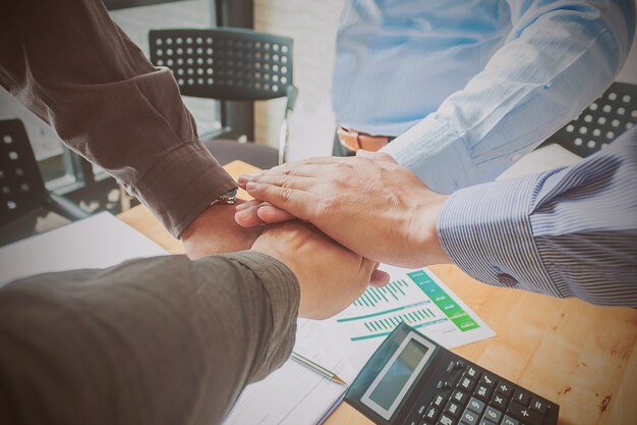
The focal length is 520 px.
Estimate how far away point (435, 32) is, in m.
0.921
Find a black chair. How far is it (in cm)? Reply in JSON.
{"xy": [230, 75], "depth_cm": 150.8}
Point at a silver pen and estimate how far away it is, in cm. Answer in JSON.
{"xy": [317, 368], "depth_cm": 55.9}
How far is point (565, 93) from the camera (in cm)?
72.8
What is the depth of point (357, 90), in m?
1.023
